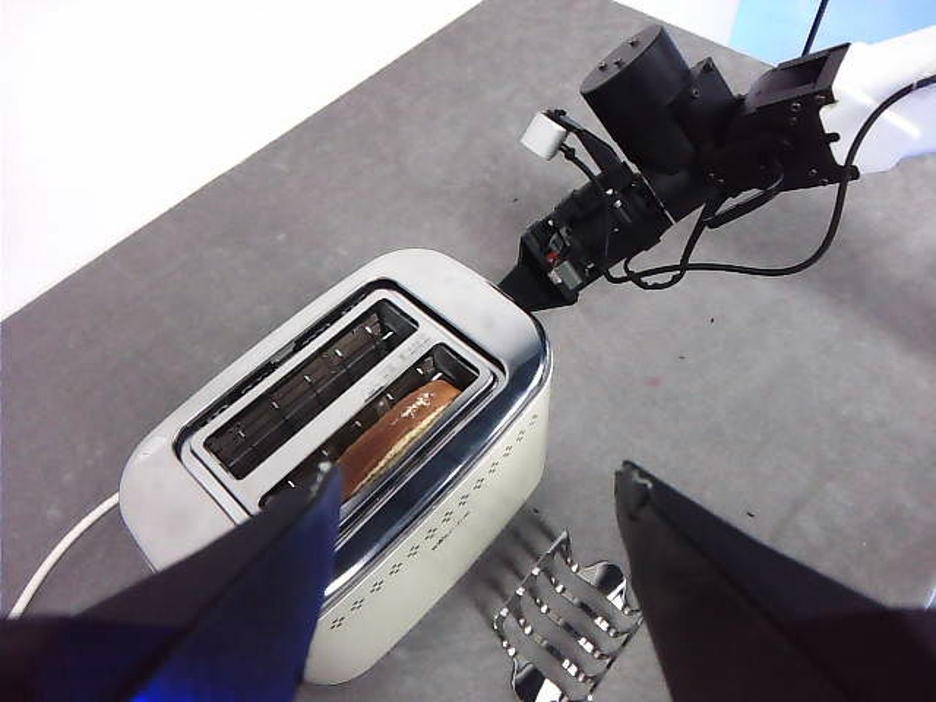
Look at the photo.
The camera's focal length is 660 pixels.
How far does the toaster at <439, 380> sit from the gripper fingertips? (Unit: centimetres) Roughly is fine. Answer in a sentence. Distance from the claw tips to the toaster at <439, 380> is estimated at 27 cm.
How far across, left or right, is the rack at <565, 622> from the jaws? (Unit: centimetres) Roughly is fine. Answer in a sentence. Lining my fingers up with the rack at <565, 622> takes a sideways move of 6 cm right.
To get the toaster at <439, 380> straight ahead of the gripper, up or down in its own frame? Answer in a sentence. To aim directly at the toaster at <439, 380>, the end effector must shift, in its own frame, down.
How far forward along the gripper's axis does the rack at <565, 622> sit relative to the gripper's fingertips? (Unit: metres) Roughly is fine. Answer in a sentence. The rack at <565, 622> lies ahead of the gripper tips, along the gripper axis, by 0.27 m.
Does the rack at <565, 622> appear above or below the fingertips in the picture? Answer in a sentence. The rack at <565, 622> appears below the fingertips in the picture.
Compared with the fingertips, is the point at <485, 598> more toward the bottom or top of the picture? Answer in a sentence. The point at <485, 598> is nearer the bottom of the picture than the fingertips.
